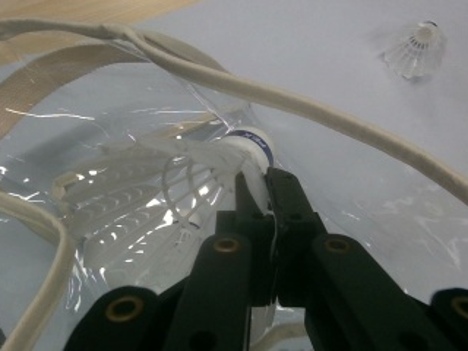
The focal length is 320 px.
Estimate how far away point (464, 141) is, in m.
0.370
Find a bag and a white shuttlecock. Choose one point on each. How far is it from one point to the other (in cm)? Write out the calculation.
Bag: pixel (160, 81), depth ≈ 33.3 cm
White shuttlecock: pixel (414, 54), depth ≈ 39.4 cm
Offset in the image plane ≈ 30.8 cm
Depth offset = 39.4 - 33.3 = 6.1 cm
Distance = √(offset in the image plane² + depth offset²) = √(30.8² + 6.1²) = 31.4 cm
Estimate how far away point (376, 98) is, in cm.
36.7
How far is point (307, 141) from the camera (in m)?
0.339
